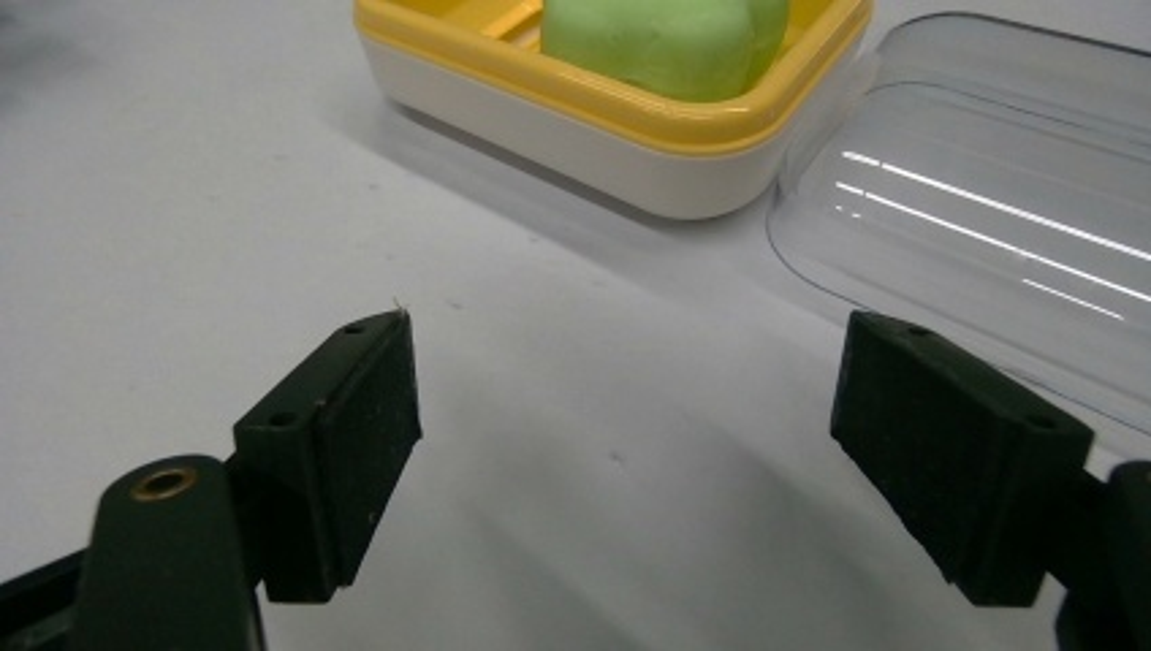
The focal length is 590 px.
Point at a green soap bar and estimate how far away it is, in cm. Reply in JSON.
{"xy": [688, 47], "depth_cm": 13.2}
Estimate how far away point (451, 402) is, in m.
0.13
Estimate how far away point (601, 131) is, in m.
0.13
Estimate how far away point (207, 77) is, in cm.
21.3
